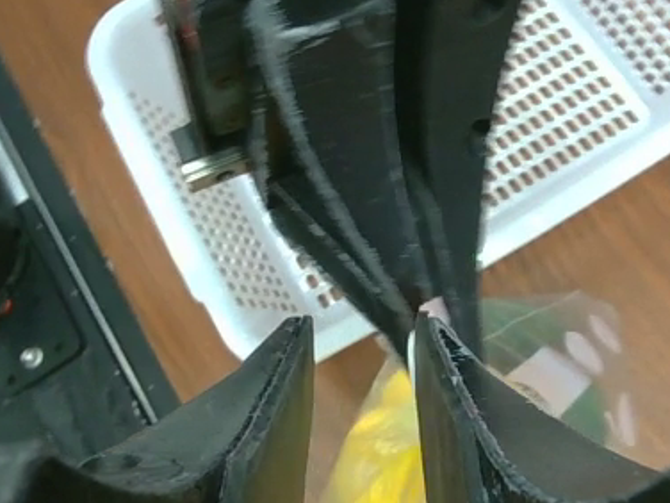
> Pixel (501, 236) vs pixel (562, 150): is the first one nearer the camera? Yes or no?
yes
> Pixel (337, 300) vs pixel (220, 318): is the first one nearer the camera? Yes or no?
no
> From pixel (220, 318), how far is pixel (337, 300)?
3.8 inches
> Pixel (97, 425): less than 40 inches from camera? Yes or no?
yes
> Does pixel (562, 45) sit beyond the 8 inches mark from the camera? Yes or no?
yes
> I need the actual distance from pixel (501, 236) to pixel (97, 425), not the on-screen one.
12.0 inches
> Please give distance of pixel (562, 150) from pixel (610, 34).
3.6 inches
